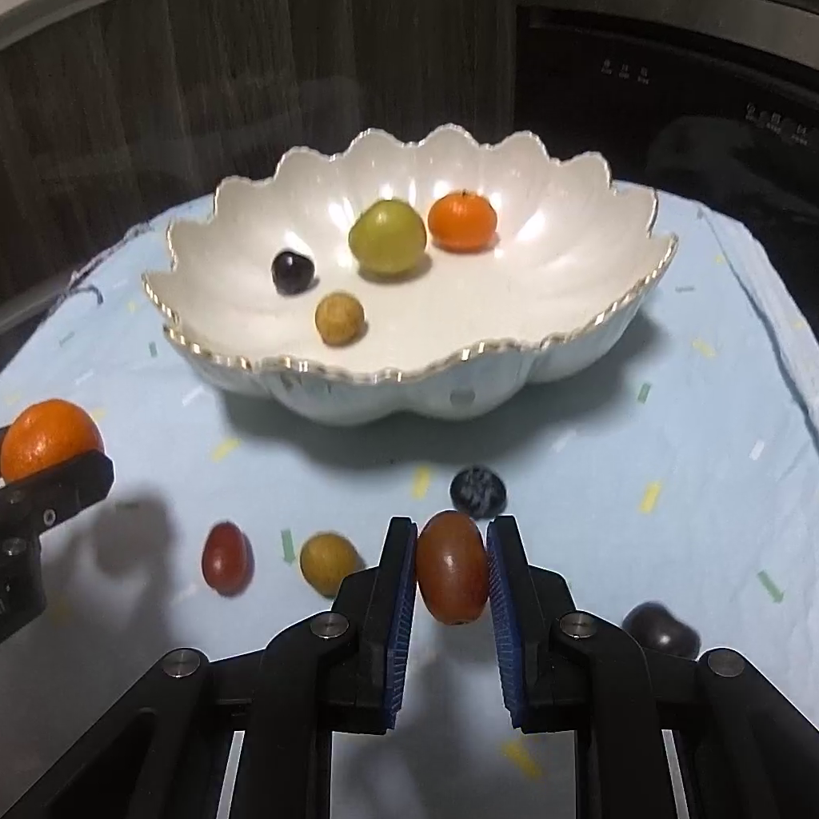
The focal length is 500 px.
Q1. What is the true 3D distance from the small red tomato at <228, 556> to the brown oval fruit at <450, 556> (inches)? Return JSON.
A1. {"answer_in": 4}

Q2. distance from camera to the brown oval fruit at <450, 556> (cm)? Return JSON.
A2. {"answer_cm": 11}

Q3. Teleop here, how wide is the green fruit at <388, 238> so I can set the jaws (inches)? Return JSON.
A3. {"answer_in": 2}

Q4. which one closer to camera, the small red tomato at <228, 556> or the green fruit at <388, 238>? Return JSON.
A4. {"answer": "small red tomato"}

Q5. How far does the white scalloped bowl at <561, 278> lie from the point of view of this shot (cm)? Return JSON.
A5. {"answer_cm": 29}

